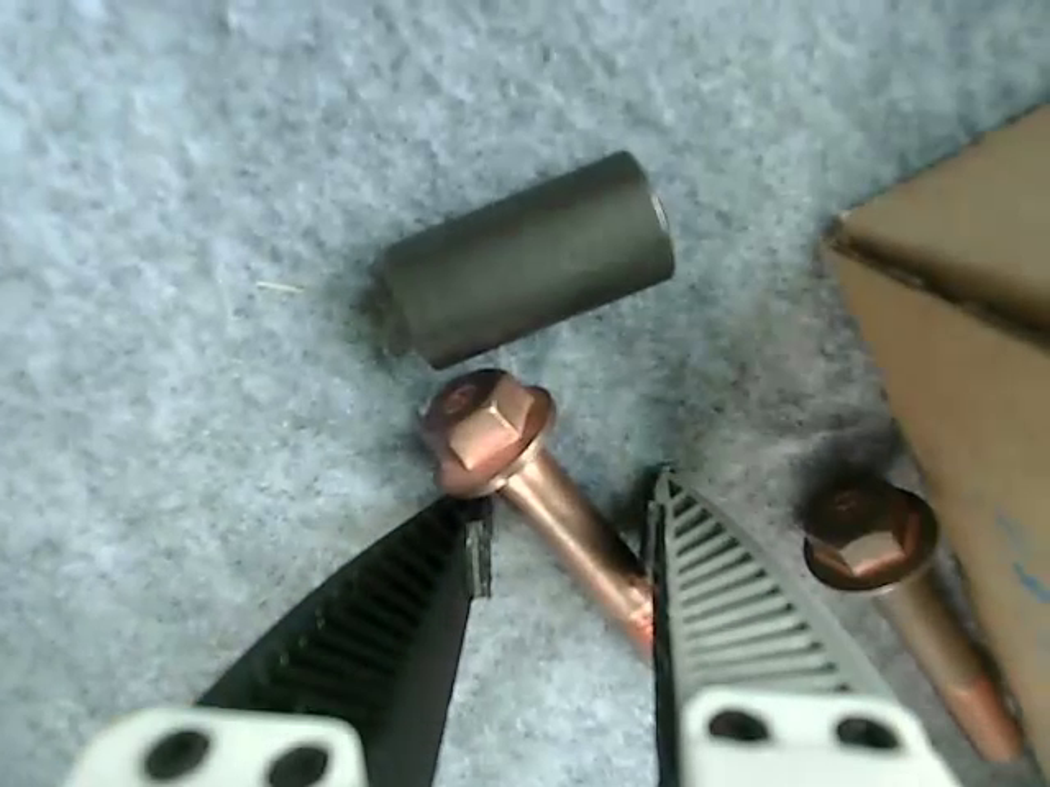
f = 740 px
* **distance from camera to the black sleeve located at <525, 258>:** 9 centimeters.
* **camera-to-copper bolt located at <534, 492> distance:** 11 centimeters.
